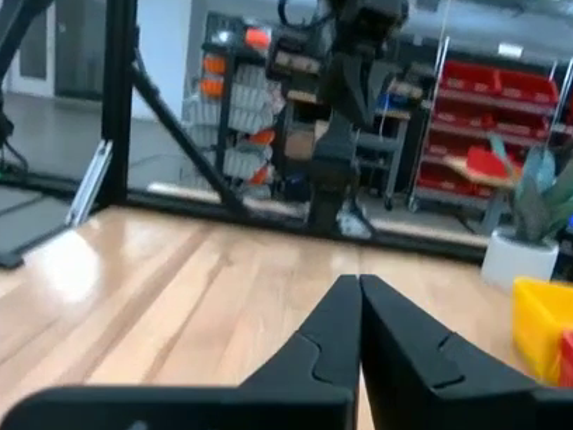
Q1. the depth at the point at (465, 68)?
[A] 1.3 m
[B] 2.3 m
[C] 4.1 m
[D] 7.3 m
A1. C

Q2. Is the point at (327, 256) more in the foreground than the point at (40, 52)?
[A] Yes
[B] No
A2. A

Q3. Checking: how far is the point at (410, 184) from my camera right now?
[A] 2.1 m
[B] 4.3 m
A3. B

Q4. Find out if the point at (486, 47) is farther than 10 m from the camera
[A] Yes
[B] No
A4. B

